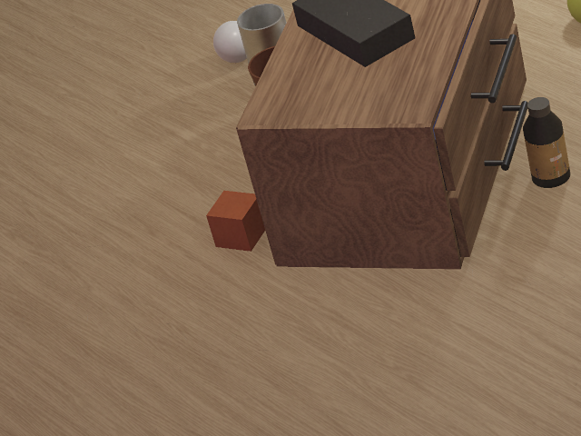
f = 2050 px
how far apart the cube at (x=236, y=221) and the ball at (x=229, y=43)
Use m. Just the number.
0.47
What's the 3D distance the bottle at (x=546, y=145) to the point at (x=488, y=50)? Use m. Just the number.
0.16
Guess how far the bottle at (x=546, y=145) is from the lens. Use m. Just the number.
2.79
